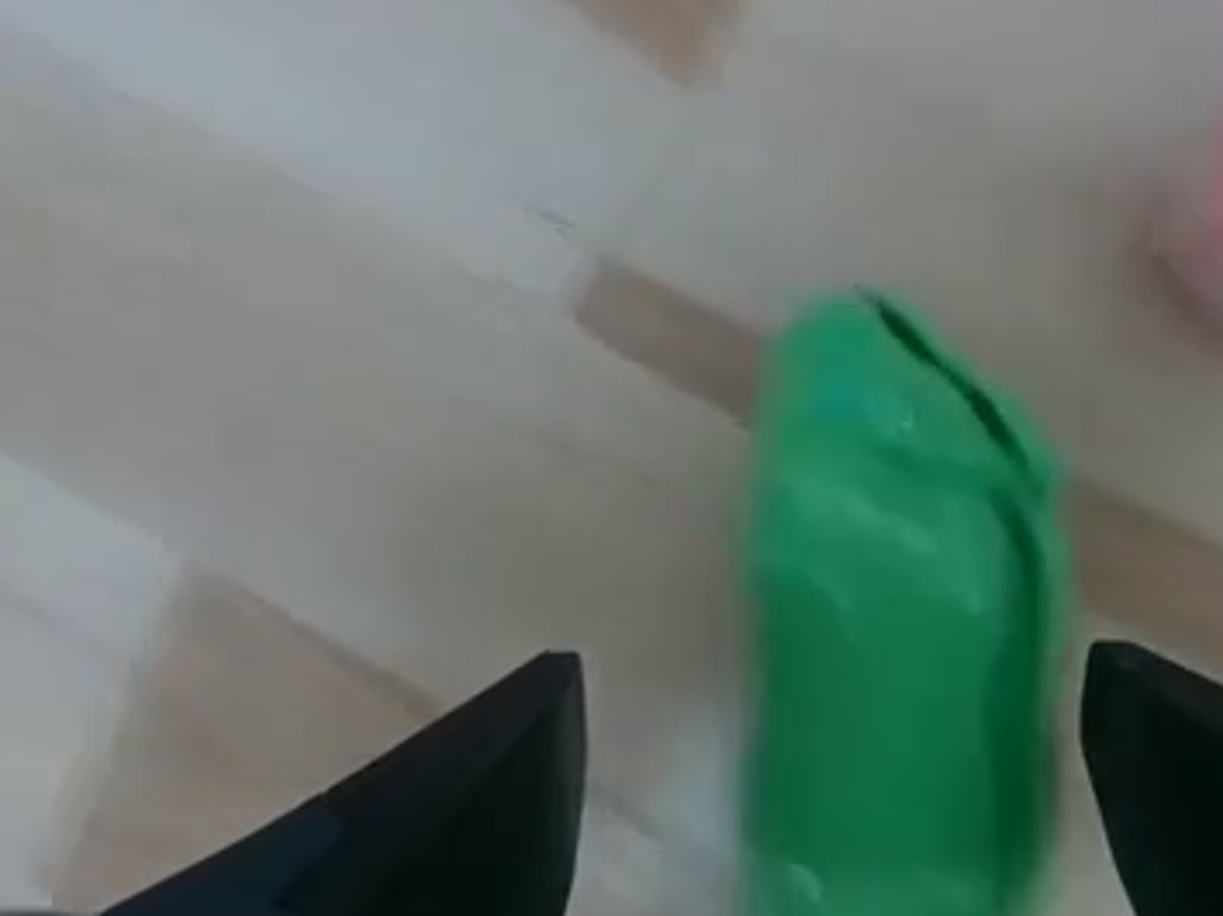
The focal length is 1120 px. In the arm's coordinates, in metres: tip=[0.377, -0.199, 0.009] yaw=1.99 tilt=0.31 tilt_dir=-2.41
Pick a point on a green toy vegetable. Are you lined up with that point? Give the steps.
Green toy vegetable: at (896, 682)
Where the gripper would land: (829, 697)
Error right in the picture ≈ 0.006 m
Error up in the picture ≈ 0.005 m
Picture right, in the arm's axes = (cos(yaw), sin(yaw)) = (cos(1.99), sin(1.99)) = (-0.407, 0.913)
Picture up, in the arm's axes = (-sin(yaw), cos(yaw)) = (-0.913, -0.407)
Move = error right × picture right + error up × picture up = 0.006 × (-0.407, 0.913) + 0.005 × (-0.913, -0.407) = (-0.007, 0.003) m
New position = tip + move = (0.377, -0.199) + (-0.007, 0.003) = (0.370, -0.196) m
Distance to move = √((-0.007)² + 0.003²) = 0.008 m
Lined up (within 0.02 m)? 0.008 < 0.02, so yes
